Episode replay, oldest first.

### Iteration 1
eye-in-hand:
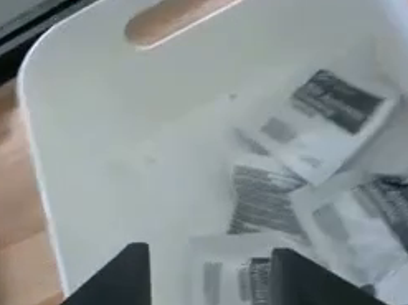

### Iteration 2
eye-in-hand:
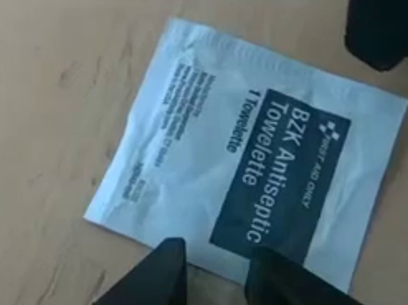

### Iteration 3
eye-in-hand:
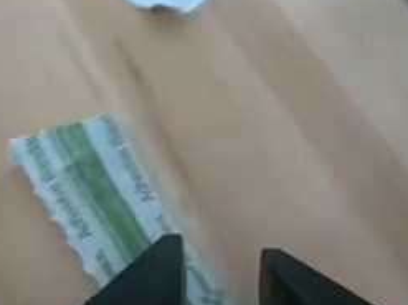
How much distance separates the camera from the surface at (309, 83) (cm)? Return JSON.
{"answer_cm": 16.3}
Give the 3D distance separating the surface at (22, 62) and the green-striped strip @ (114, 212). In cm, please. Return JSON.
{"answer_cm": 4.1}
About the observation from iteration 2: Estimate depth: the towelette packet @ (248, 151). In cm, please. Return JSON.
{"answer_cm": 10.8}
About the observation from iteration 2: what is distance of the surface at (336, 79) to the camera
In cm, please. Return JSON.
{"answer_cm": 11.5}
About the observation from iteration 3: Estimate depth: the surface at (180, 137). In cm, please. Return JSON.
{"answer_cm": 12.9}
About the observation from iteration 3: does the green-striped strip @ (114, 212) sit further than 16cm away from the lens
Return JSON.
{"answer": false}
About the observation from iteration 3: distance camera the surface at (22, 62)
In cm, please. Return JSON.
{"answer_cm": 12.0}
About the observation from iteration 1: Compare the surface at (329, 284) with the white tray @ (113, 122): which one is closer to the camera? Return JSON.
{"answer": "surface at (329, 284)"}
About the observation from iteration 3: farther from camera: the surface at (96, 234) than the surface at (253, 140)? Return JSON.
{"answer": false}
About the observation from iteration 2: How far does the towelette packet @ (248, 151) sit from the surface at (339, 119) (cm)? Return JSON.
{"answer_cm": 2.0}
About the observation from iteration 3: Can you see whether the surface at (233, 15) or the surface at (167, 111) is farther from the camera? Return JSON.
{"answer": "surface at (233, 15)"}
